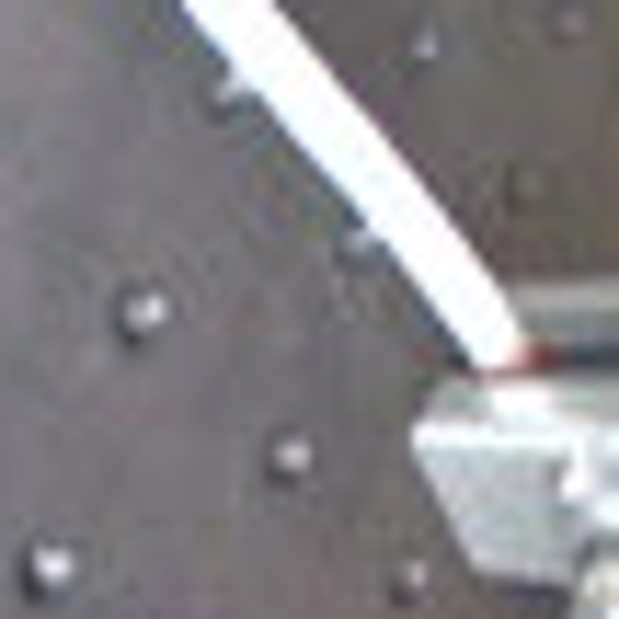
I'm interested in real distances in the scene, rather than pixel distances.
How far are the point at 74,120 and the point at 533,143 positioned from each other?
81 mm

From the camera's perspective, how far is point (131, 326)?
14.1 cm

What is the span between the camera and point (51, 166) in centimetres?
13.3

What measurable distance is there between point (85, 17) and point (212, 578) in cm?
5.2

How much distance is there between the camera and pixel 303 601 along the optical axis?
153 millimetres

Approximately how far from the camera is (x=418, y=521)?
167 millimetres

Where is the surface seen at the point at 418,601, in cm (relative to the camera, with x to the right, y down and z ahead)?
(1.5, 3.0, 16.6)

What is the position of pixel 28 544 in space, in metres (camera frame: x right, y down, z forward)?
(-0.030, 0.019, 0.129)

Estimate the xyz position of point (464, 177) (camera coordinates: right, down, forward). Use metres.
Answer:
(0.023, -0.014, 0.177)

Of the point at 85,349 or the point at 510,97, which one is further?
the point at 510,97

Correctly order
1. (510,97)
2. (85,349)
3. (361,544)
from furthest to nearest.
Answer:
(510,97), (361,544), (85,349)

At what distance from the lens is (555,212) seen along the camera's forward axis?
0.19 metres

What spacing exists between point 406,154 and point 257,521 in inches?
1.80

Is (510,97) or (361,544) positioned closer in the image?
(361,544)

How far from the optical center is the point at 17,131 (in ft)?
0.43

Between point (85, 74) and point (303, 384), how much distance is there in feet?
0.13

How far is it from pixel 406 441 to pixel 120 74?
0.06 meters

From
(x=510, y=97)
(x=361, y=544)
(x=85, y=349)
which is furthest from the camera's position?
(x=510, y=97)

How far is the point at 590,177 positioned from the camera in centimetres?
19.7

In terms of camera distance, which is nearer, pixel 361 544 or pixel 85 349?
pixel 85 349

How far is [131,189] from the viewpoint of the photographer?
13.9 cm

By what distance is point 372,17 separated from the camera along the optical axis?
0.17 m
